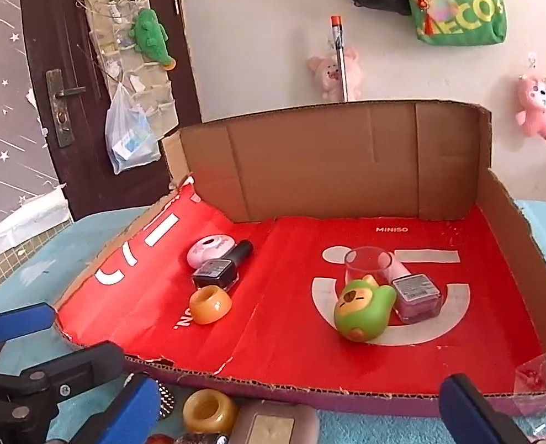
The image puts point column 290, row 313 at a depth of twenty-six centimetres.
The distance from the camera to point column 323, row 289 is twenty-eight centimetres.
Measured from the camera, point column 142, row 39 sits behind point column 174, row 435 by eighty-eight centimetres.
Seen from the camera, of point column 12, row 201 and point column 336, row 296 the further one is point column 12, row 201.
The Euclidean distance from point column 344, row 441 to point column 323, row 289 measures fourteen centimetres.
